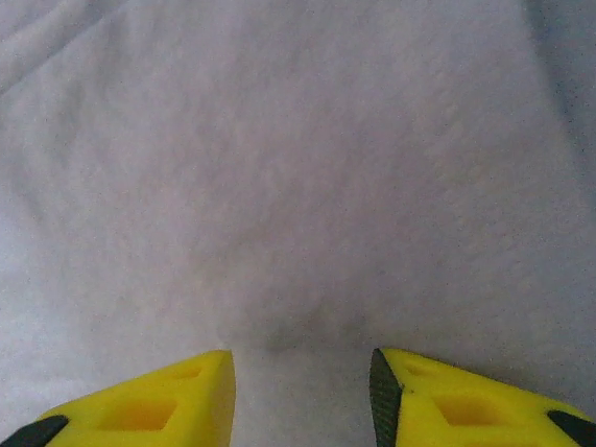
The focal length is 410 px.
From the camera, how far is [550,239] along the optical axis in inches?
3.12

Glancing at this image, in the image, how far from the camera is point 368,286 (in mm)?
95

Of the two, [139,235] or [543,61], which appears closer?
[543,61]

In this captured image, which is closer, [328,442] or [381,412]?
[381,412]

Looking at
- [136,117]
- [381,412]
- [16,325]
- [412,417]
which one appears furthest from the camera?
[16,325]

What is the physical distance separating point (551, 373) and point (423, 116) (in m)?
0.06

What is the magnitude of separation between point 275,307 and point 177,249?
3.1cm

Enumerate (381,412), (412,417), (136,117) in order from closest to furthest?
(412,417) → (381,412) → (136,117)

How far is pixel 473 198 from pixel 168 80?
0.08 m

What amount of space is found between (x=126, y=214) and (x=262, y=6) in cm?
6.6

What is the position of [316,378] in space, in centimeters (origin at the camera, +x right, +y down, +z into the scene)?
(0.5, 3.9, 10.5)

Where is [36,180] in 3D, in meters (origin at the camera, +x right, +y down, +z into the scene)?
(-0.081, -0.013, 0.125)

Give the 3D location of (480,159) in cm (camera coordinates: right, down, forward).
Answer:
(3.6, -1.3, 8.1)

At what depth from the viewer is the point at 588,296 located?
0.08 m

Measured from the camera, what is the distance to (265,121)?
9.5 centimetres

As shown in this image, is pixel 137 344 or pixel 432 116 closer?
pixel 432 116

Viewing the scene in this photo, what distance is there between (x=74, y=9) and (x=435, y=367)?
0.12 metres

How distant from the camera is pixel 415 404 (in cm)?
6.7

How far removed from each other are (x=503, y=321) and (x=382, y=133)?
0.154ft

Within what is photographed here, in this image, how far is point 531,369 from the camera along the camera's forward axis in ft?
0.28

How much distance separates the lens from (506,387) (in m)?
0.07

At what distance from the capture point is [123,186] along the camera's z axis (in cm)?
11.3

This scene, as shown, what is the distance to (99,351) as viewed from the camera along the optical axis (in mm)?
131
